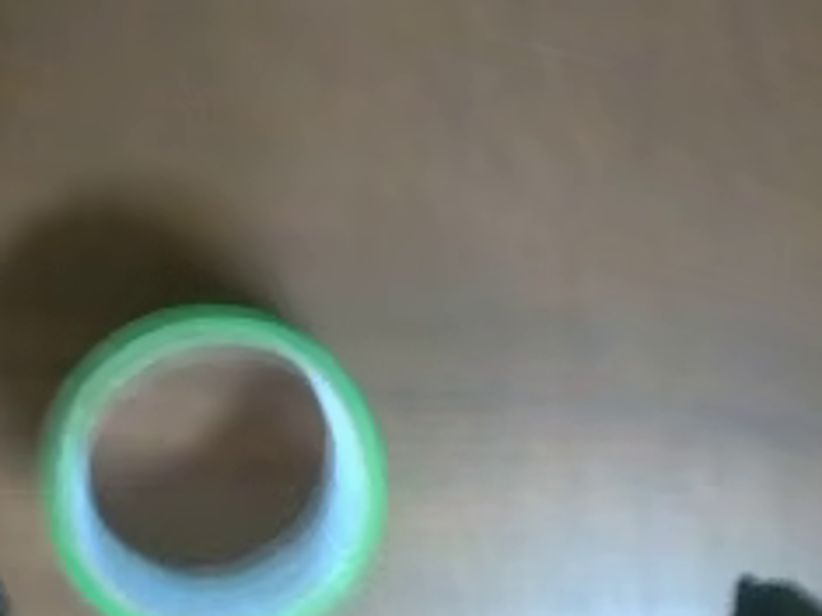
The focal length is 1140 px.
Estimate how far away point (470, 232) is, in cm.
36.7
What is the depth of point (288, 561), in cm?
34.2
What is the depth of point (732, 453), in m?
0.38
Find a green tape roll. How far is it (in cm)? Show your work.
Location: (222, 610)
Opposite edges: (43, 483), (383, 483)
Size in pixels = 383 - 43 = 340 px
True size: about 9.7 cm
Distance from the camera = focal length * true size / size in pixels = 1140 * 9.7 / 340 = 32.5 cm
